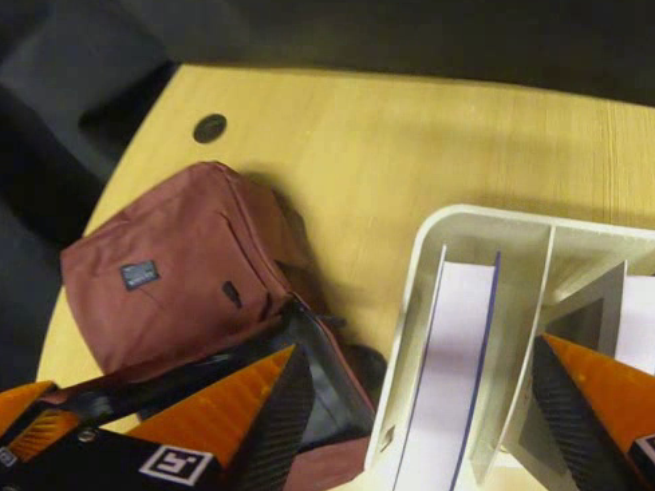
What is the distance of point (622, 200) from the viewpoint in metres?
0.390

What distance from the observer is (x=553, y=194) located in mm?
417

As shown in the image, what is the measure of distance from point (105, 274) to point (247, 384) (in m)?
0.363

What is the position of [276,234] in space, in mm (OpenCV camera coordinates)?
(-47, -10, 398)

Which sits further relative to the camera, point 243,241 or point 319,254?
point 319,254

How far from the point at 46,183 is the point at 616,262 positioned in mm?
881

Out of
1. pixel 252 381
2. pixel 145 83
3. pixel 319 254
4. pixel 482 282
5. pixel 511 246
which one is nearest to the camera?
pixel 252 381

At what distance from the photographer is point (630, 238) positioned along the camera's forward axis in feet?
0.733

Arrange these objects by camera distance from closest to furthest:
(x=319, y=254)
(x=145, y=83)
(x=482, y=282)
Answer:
1. (x=482, y=282)
2. (x=319, y=254)
3. (x=145, y=83)

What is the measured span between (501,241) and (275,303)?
0.195 metres

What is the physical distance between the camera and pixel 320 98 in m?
0.542

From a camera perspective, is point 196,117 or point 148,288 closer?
point 148,288

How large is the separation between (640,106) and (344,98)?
1.291ft

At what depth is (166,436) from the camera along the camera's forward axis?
0.099 metres

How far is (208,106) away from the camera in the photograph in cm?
59.4

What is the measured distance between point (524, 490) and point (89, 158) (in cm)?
86.4

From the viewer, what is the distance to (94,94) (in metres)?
0.584

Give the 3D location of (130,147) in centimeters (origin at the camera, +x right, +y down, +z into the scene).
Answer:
(-31.5, -15.8, 61.4)

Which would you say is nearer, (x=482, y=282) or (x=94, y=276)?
(x=482, y=282)

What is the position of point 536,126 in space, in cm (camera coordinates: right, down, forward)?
(24.5, -15.5, 44.7)

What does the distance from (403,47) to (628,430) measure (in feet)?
1.456

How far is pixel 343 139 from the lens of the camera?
511 mm

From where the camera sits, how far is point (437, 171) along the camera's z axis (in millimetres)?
464
